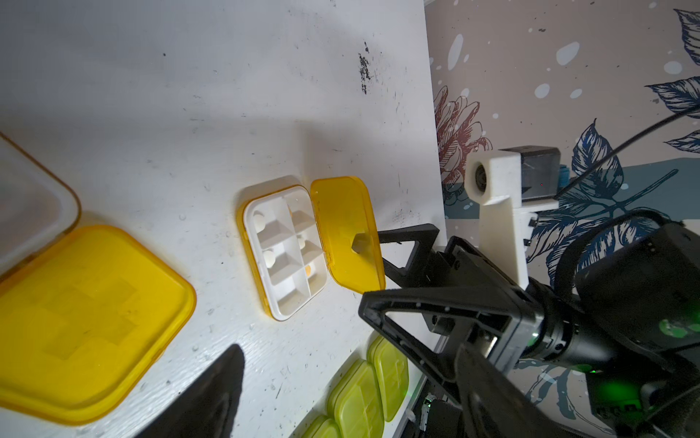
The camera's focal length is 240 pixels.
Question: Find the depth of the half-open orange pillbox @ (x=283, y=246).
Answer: 21.9 cm

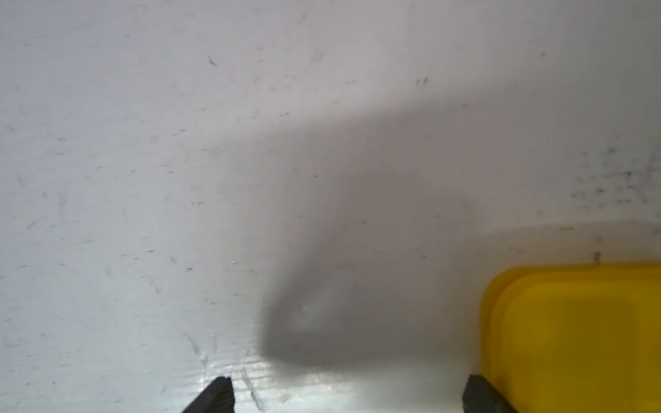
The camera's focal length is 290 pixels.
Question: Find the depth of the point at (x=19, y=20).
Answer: 11.3 cm

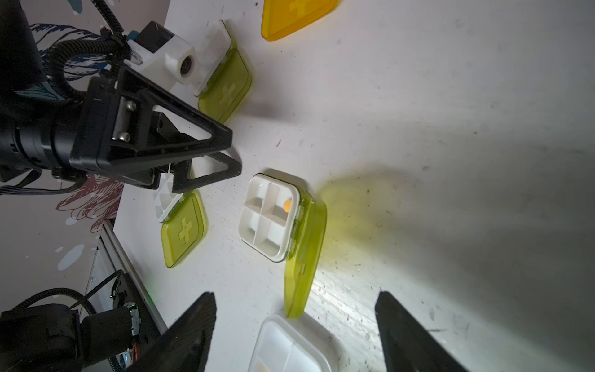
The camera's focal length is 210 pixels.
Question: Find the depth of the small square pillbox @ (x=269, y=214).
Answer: 21.4 cm

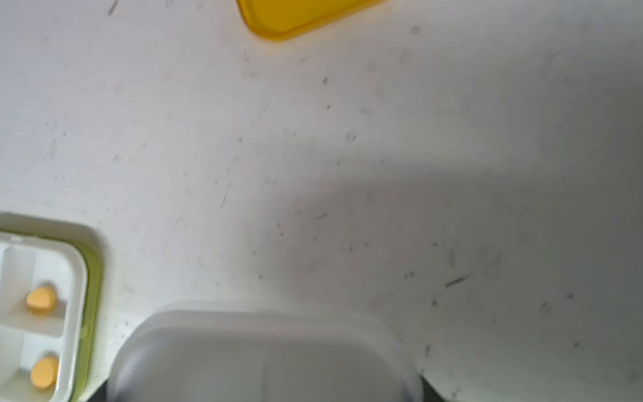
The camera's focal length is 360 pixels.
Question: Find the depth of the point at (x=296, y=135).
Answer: 15.5 cm

